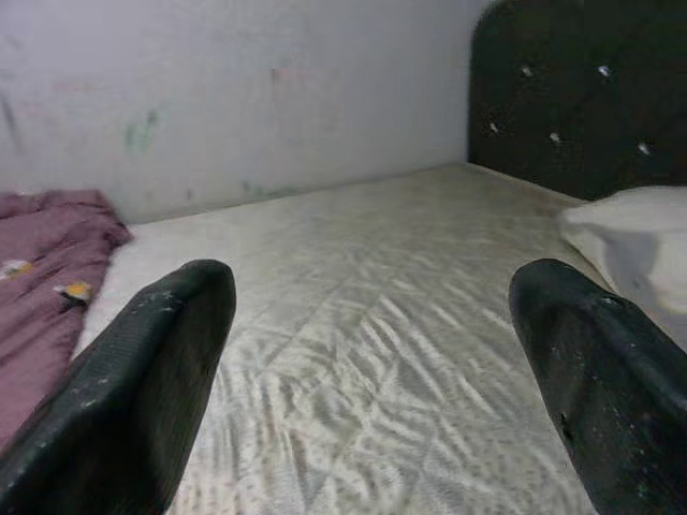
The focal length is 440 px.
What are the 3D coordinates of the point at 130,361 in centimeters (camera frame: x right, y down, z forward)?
(-3.1, 1.5, 6.2)

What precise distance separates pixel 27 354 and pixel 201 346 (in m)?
0.81

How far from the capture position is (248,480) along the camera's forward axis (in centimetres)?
49.9

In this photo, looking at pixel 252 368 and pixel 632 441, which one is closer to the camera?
pixel 632 441

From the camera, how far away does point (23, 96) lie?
1.10 metres

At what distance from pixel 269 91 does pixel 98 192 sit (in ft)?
1.86

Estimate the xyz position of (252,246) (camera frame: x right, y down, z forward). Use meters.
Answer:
(-0.232, -0.027, 1.084)

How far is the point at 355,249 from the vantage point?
1028mm

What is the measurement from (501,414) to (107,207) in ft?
3.73

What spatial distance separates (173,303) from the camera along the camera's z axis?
2.93 inches

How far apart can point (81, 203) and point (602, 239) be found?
124.4 centimetres

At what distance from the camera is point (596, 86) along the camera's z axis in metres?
1.08

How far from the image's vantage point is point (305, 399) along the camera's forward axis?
23.88 inches

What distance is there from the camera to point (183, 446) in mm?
77

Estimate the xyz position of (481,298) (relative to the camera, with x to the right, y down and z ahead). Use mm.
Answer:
(246, 76, 802)

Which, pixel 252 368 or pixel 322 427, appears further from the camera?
pixel 252 368

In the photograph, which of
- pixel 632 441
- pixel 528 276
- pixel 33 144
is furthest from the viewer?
pixel 33 144

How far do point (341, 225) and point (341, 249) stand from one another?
0.14 meters

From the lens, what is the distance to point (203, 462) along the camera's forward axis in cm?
52.5

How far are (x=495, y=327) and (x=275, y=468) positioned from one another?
1.348ft

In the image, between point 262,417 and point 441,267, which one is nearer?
point 262,417

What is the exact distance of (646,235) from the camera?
2.334 ft

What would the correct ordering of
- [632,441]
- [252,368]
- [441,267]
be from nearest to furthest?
[632,441]
[252,368]
[441,267]
